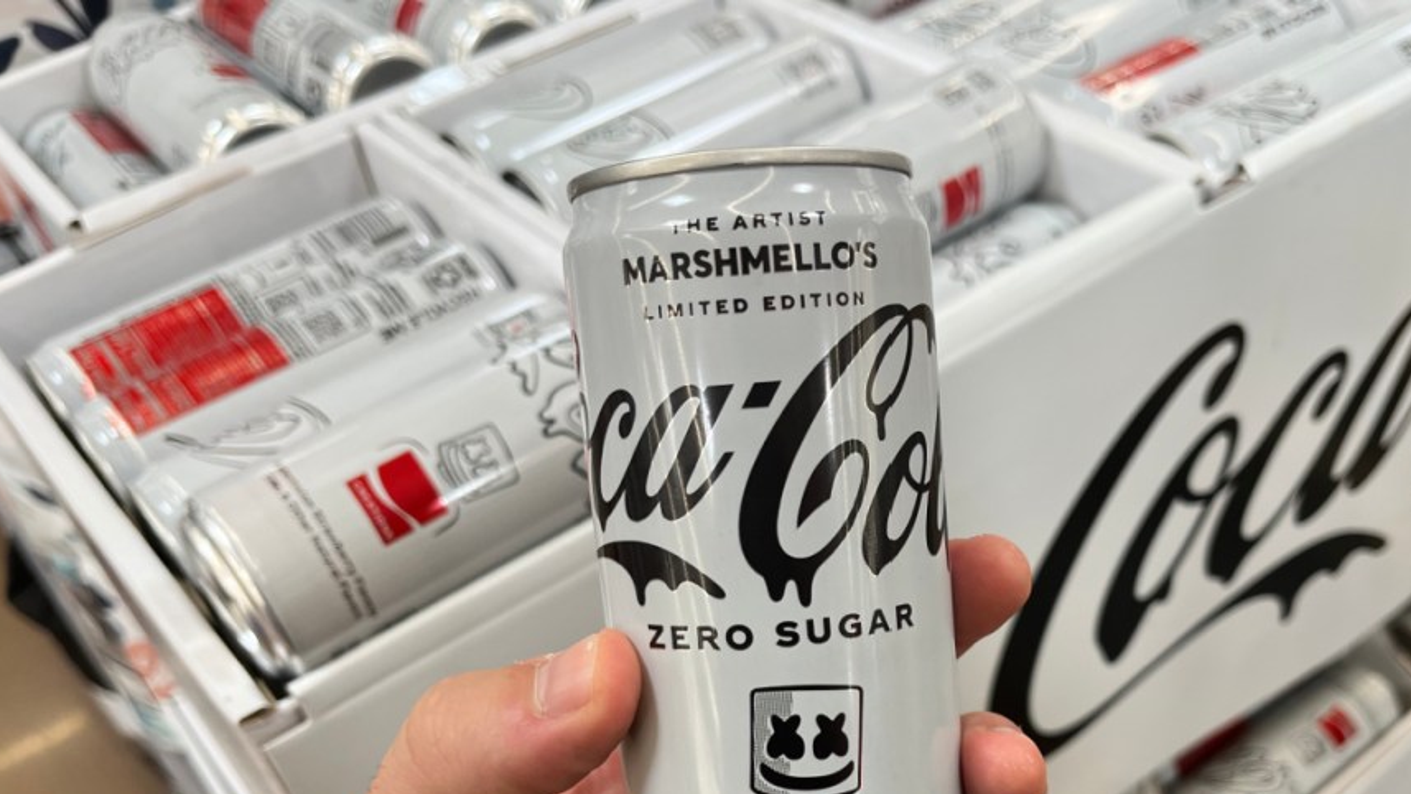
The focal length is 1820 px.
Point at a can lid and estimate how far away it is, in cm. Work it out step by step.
Position in the image: (738, 158)
Edge pixels: (568, 186), (903, 155)
Apparent size = sqrt((903 - 568)**2 + (186 - 155)**2) = 336 px
Actual size ~ 5.1 cm
Distance from the camera = focal length * actual size / apparent size = 1820 * 5.1 / 336 = 27.6 cm
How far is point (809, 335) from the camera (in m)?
0.27
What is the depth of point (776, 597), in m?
0.28
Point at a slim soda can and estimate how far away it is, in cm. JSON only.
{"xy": [784, 638], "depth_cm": 27.9}
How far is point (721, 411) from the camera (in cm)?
27.4
